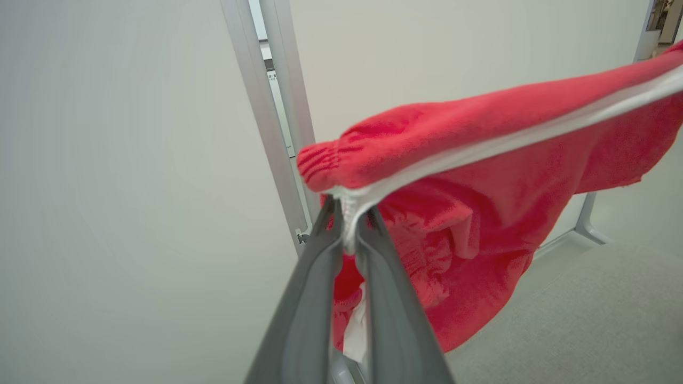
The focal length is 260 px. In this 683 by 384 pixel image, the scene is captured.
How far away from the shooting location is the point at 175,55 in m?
0.31

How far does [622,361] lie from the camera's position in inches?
13.32

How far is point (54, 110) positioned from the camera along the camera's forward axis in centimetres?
28.3

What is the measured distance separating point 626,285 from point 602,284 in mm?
42

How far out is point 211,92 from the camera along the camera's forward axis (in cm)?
33.8

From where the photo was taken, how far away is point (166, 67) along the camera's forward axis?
30.9cm

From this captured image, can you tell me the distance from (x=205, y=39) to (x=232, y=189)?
0.673ft

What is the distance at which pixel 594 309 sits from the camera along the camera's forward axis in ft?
1.40

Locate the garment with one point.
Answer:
[480, 159]

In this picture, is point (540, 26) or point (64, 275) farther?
point (540, 26)

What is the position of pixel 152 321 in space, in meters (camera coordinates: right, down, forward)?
(-0.336, 0.252, 0.442)

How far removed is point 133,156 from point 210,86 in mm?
138

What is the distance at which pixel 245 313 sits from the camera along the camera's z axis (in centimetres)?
50.6

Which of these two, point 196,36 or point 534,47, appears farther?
point 534,47

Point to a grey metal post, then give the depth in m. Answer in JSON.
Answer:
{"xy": [262, 108], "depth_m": 0.369}

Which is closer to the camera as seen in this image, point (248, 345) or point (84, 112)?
point (84, 112)

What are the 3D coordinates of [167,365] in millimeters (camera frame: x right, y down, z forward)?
(-347, 370, 491)

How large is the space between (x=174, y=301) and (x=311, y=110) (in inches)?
15.89

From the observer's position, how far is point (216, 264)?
44.0 cm
